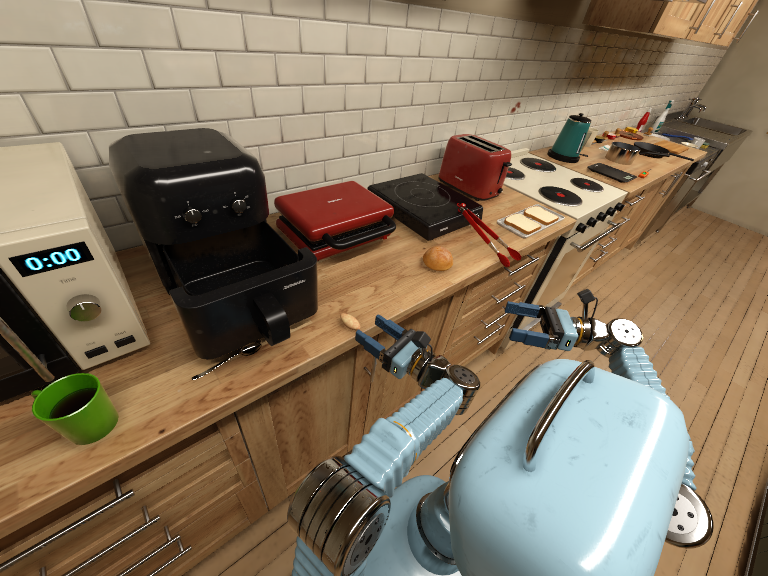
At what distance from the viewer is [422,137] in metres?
1.400

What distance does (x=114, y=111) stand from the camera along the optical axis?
2.461 feet

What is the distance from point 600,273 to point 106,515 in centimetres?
318.7

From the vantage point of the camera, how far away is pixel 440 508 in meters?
0.754

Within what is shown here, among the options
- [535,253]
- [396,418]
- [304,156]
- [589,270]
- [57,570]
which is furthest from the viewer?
[589,270]

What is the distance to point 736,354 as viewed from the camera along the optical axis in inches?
86.86

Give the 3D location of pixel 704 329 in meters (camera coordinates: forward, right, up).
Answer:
(2.364, 2.263, -0.293)

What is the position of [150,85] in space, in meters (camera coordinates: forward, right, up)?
(0.764, -0.533, 0.462)

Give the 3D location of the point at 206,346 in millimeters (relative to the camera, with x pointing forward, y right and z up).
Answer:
(624, -331, -109)

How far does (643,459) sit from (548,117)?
2.213 meters

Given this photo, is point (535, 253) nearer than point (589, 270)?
Yes

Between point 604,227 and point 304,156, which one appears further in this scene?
point 604,227

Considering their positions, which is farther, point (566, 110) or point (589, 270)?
point (589, 270)

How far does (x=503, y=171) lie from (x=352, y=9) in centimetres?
77.2

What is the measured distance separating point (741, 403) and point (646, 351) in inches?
19.52

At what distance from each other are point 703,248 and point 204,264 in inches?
173.00

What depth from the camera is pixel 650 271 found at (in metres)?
2.871

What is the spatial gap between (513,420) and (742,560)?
195.4 centimetres

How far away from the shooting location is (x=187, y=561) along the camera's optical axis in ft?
3.184

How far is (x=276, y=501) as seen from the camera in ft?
3.707

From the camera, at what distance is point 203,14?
0.753 m

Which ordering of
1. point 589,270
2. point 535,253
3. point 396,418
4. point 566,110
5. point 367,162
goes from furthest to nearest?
point 589,270
point 566,110
point 535,253
point 367,162
point 396,418

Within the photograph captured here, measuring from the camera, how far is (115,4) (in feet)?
2.174
